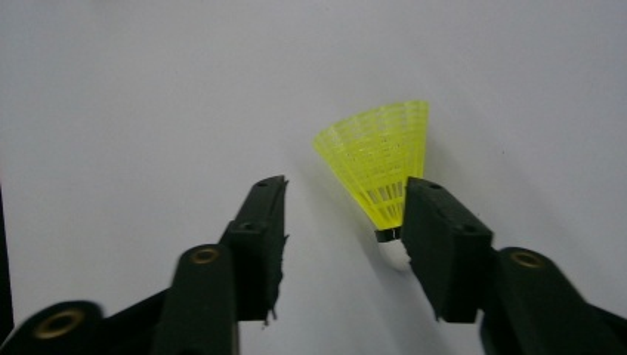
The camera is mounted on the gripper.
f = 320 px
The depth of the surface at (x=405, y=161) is 155 millimeters.
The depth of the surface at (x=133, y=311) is 64 millimeters.
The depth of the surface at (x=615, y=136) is 195 millimeters.
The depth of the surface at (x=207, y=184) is 201 millimeters.
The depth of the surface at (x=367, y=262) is 177 millimeters.
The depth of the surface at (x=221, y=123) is 217 millimeters.
